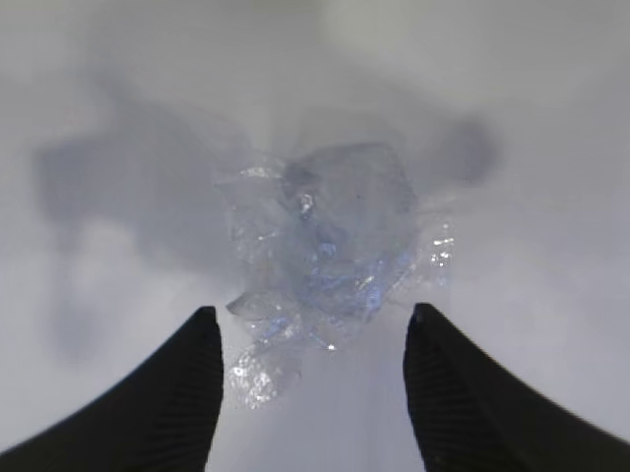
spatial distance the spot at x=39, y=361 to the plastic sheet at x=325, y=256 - 4.1 inches
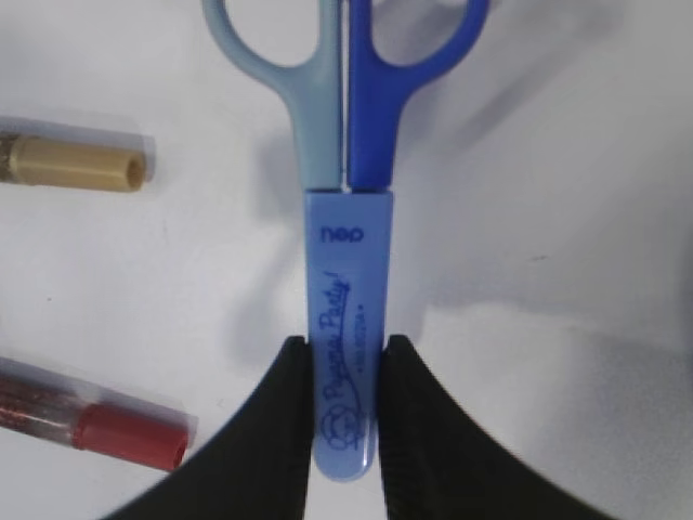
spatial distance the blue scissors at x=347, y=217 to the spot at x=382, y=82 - 1.0 inches
